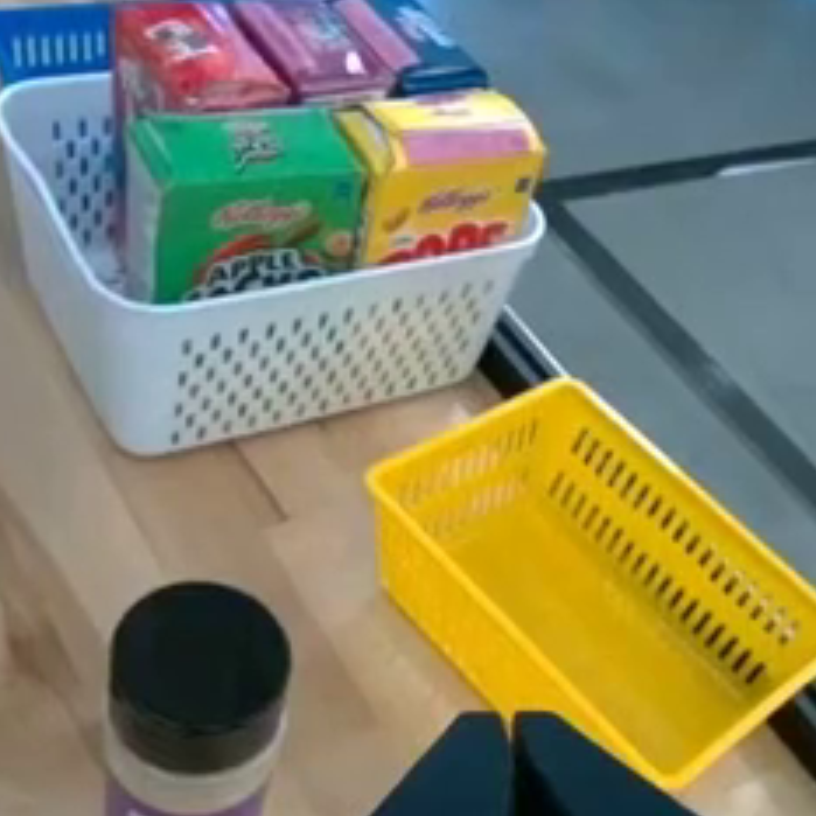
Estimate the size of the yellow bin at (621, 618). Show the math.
Real span ≈ 16.1 cm
Opposite edges: (426, 442), (746, 730)
Span in pixels = √((746 - 426)² + (730 - 442)²) = 431 px
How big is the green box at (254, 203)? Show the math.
Real span ≈ 7.9 cm
Opposite edges: (128, 211), (358, 198)
Span in pixels = √((358 - 128)² + (211 - 198)²) = 230 px
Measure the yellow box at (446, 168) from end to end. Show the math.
Real span ≈ 5.6 cm
Opposite edges: (434, 95), (460, 251)
Span in pixels = √((460 - 434)² + (251 - 95)²) = 158 px
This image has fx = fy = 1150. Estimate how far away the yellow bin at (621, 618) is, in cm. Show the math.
Distance from the camera = focal length · real span / span in pixels = 1150 · 16.1 / 431 = 43.0 cm
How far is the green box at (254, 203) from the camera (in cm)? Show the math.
Distance from the camera = focal length · real span / span in pixels = 1150 · 7.9 / 230 = 39.5 cm
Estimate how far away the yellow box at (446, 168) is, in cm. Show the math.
Distance from the camera = focal length · real span / span in pixels = 1150 · 5.6 / 158 = 40.8 cm
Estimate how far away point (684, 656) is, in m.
0.448
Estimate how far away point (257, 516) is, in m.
0.453
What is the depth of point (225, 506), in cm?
45.3
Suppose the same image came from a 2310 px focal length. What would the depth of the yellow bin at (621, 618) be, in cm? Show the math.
Distance from the camera = focal length · real span / span in pixels = 2310 · 16.1 / 431 = 86.3 cm
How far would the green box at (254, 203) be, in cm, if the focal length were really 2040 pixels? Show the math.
Distance from the camera = focal length · real span / span in pixels = 2040 · 7.9 / 230 = 70.1 cm
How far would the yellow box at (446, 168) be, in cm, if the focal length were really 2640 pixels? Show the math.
Distance from the camera = focal length · real span / span in pixels = 2640 · 5.6 / 158 = 93.6 cm
